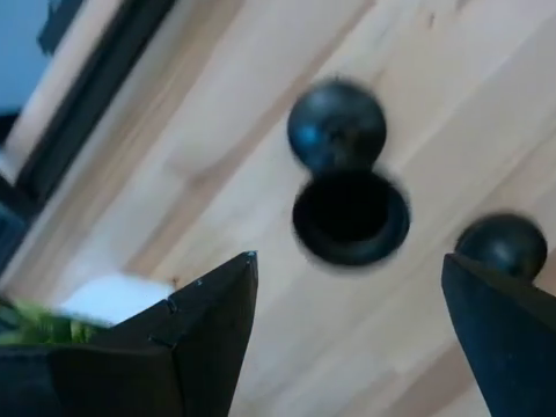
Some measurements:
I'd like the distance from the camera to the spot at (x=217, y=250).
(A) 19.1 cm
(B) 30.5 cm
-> B
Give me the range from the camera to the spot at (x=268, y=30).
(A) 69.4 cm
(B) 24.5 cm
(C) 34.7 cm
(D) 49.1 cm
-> B
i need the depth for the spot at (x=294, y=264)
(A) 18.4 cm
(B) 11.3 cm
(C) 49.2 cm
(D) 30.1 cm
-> D
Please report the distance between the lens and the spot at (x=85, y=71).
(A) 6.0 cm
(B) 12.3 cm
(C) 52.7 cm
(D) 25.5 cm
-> D
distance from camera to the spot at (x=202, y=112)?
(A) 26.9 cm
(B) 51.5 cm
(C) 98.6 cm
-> A
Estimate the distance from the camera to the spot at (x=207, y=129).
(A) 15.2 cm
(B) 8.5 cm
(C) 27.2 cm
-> C
